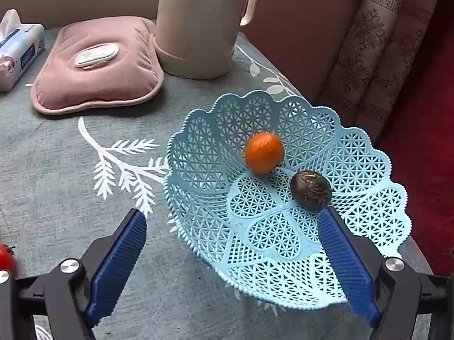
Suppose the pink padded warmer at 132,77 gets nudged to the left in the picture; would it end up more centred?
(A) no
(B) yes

A

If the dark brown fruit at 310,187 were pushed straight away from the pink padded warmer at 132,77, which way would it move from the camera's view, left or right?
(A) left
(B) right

B

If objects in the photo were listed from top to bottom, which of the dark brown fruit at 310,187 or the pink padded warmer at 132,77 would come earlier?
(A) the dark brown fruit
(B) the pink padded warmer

B

